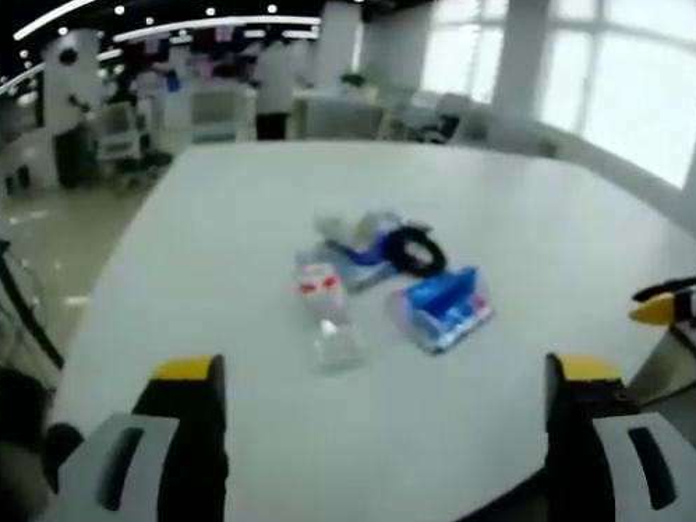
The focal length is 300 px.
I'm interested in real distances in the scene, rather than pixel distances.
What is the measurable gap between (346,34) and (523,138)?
15.512ft

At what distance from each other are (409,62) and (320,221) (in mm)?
5074

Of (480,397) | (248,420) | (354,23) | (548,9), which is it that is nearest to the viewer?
(248,420)

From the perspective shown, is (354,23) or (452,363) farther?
(354,23)

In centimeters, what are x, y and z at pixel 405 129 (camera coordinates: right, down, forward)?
(55.7, -132.3, 273.7)

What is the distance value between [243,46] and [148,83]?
4.267 feet

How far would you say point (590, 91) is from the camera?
156.7cm

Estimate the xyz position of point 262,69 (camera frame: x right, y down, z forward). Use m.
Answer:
(-0.815, -1.676, 2.173)

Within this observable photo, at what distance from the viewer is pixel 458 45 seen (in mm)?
3038

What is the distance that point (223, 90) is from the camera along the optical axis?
77.60 inches

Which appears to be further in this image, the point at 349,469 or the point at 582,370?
the point at 349,469

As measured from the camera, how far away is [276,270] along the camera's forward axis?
43.7cm

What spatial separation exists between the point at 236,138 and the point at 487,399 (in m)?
2.48

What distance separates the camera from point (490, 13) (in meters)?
2.34

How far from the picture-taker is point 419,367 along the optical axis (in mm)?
314

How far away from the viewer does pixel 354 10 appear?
4172mm

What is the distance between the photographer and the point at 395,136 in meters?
2.77

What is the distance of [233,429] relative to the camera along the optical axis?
235 millimetres

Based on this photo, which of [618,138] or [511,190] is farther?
[618,138]

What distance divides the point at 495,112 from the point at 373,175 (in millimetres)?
2851

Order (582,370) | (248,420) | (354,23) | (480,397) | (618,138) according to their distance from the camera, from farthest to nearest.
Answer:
1. (354,23)
2. (618,138)
3. (480,397)
4. (248,420)
5. (582,370)

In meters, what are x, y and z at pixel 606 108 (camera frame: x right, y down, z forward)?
(2.089, -1.222, 1.481)

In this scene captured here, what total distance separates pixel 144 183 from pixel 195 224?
2723 millimetres
